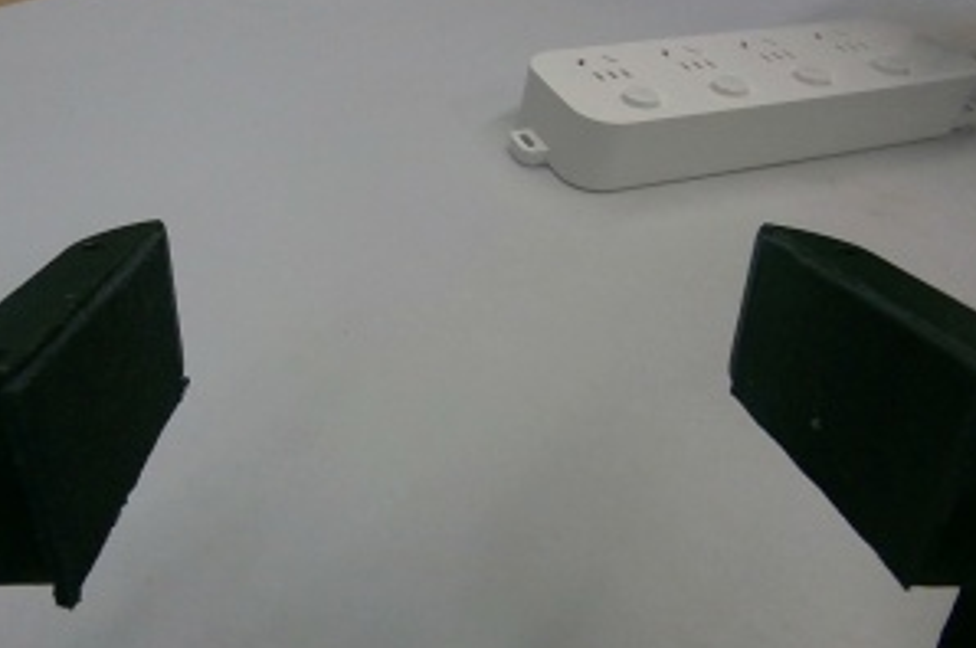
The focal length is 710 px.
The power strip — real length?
0.201 m
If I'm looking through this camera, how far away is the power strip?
0.277 m
